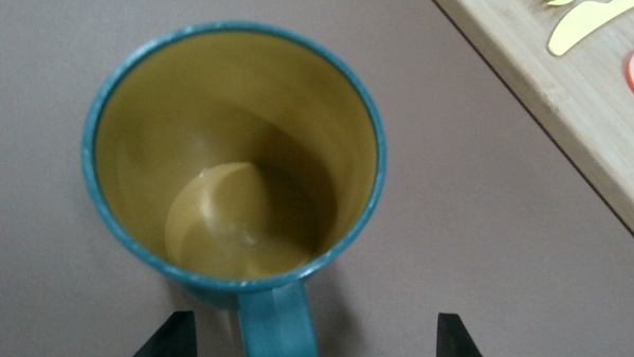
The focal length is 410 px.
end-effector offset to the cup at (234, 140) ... 3.7 centimetres left, 7.9 centimetres up, 2.4 centimetres forward.
